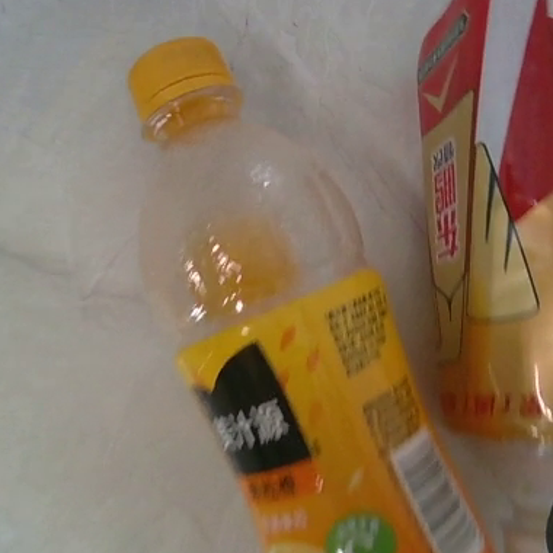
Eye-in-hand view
If a level laser beam moves upward across the image from its bottom, which of the orange cap seen at x=182, y=66 or the yellow-labelled bottle seen at x=291, y=360 does it cross first?

the yellow-labelled bottle

Reading this image like a line of Arabic text, which would you reach first, the yellow-labelled bottle seen at x=291, y=360 or the orange cap seen at x=182, y=66?

the yellow-labelled bottle

A gripper sweeps horizontally across the image from the left edge to the right edge. Which does it pass first, the yellow-labelled bottle seen at x=291, y=360 or the orange cap seen at x=182, y=66?

the orange cap

